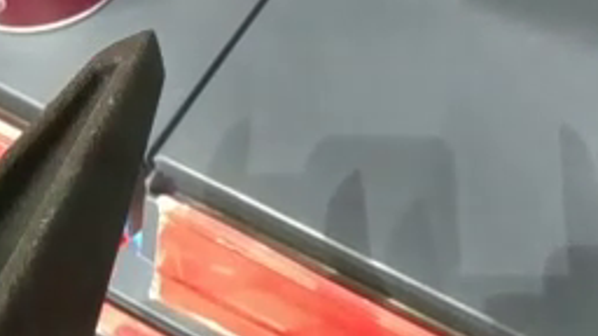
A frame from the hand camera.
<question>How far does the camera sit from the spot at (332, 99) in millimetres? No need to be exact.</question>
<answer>263mm</answer>
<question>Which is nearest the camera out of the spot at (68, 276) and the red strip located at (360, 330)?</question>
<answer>The spot at (68, 276)</answer>
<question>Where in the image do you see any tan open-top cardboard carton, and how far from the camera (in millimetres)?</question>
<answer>Not in view</answer>
